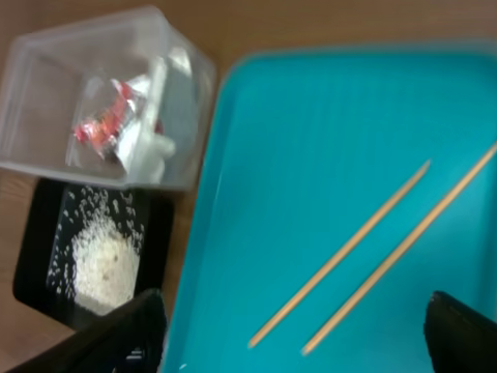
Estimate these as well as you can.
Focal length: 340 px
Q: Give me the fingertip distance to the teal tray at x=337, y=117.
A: 0.262 metres.
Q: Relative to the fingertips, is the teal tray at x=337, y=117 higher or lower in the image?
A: Higher.
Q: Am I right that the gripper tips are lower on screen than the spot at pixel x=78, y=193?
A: Yes.
